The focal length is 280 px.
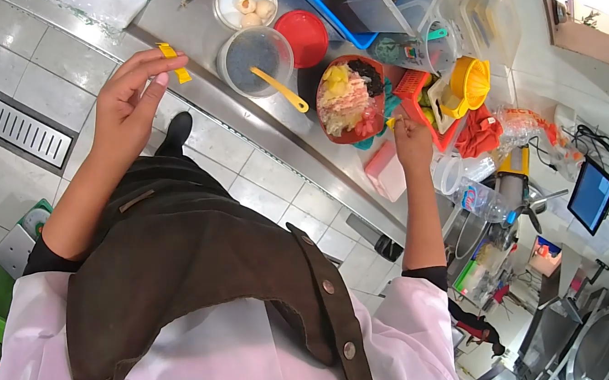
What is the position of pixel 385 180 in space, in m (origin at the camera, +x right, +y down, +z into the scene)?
(0.192, -0.023, 0.652)

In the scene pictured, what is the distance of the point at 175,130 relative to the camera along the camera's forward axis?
1.096 m

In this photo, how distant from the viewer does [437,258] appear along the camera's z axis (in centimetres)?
39.8

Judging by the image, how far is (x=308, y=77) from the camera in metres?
0.496

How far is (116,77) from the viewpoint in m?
0.199

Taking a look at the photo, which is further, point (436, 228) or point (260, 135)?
point (260, 135)

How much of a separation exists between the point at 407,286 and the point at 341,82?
35.4 centimetres

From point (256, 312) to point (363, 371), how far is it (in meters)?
0.098

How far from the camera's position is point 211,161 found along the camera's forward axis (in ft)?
4.340

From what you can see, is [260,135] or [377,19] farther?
[260,135]

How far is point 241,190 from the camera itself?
1457mm

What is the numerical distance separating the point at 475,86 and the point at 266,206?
1226 millimetres

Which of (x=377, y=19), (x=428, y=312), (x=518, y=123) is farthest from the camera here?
(x=518, y=123)

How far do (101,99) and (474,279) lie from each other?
6.751ft

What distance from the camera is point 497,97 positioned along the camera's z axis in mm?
709

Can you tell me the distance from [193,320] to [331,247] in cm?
191.9

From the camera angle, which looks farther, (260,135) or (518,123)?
(518,123)

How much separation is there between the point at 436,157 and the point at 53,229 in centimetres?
77.2

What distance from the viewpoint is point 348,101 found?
0.489 meters

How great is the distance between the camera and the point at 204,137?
3.947 ft

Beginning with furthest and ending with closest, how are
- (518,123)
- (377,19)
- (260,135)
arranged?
(518,123)
(260,135)
(377,19)

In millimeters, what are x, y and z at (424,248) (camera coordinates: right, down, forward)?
(190, 88, 405)

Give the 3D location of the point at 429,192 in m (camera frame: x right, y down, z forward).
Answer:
(0.201, 0.002, 0.419)
